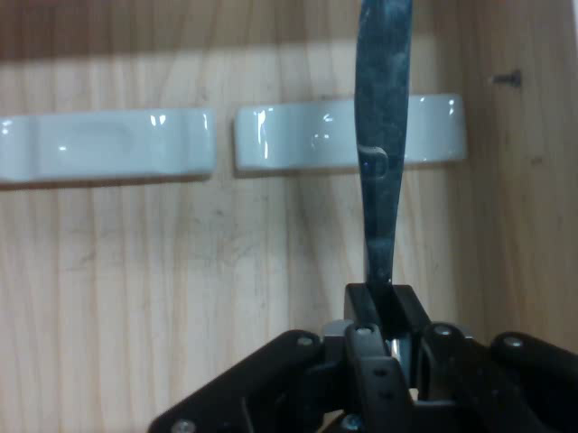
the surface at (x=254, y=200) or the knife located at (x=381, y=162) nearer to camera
The knife located at (x=381, y=162).

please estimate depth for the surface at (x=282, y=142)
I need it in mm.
283 mm.

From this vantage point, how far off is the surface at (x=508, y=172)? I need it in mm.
262 mm.

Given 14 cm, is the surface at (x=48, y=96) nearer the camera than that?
No.

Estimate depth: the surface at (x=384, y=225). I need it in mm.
179 mm.

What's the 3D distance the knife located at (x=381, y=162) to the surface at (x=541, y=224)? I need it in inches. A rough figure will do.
4 in.

